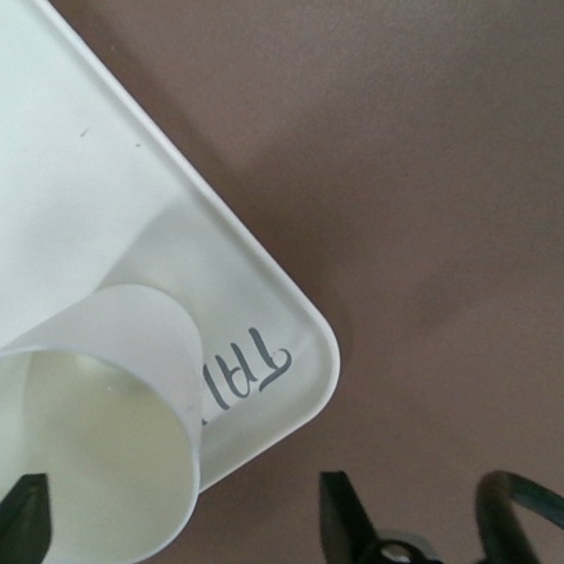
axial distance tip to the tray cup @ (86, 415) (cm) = 5.0
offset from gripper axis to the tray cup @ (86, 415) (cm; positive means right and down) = (-4.1, -0.5)
